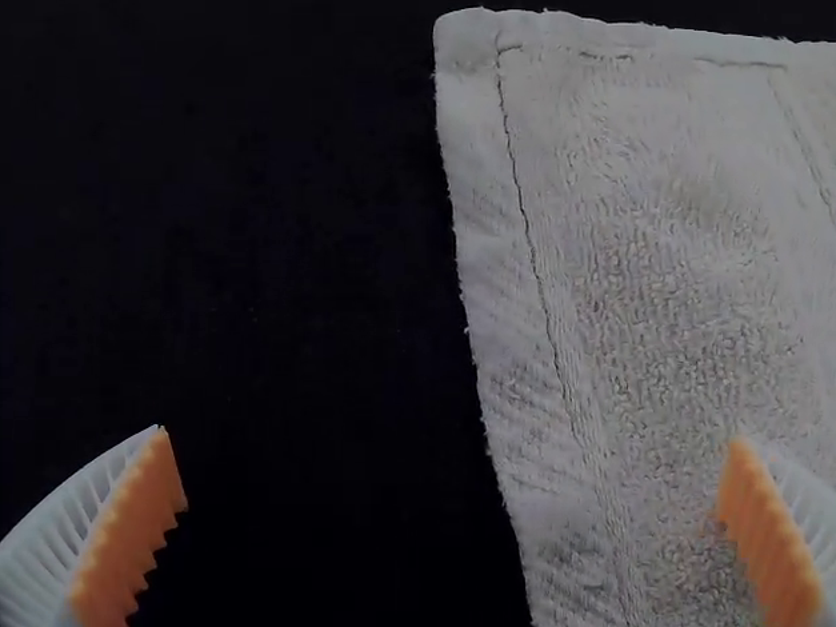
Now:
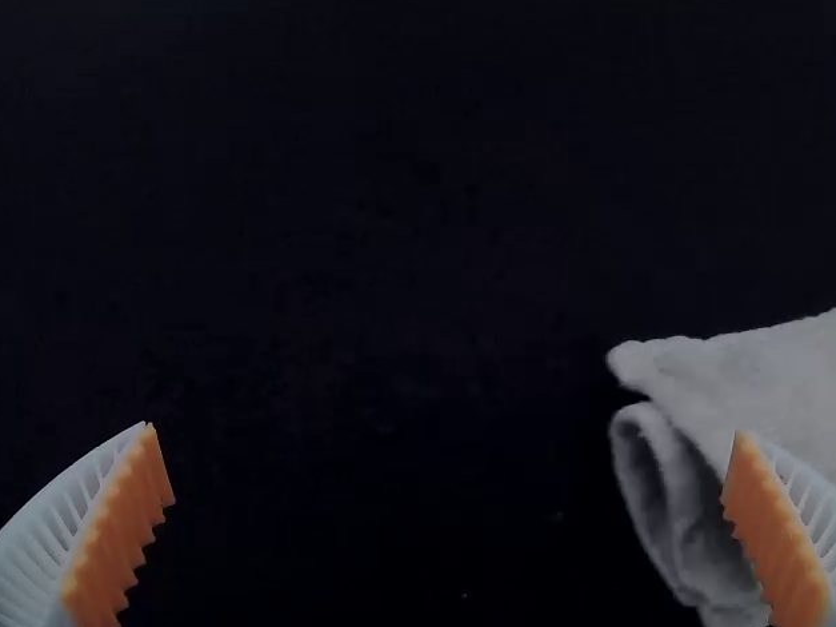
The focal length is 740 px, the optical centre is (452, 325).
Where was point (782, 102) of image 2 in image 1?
out of view
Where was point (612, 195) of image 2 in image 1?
out of view
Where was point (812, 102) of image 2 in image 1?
out of view
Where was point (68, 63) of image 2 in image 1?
out of view
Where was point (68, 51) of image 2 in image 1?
out of view
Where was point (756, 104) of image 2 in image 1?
out of view
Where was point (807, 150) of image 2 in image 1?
out of view
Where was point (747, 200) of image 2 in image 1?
out of view
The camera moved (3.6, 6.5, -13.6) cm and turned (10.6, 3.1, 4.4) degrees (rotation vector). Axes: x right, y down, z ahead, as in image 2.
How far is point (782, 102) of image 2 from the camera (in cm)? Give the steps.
Same point in image 1: out of view, so can't triangulate
Depth by eye ~ 32.2 cm
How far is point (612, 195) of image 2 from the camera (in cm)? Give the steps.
Same point in image 1: out of view, so can't triangulate
Depth by eye ~ 27.0 cm
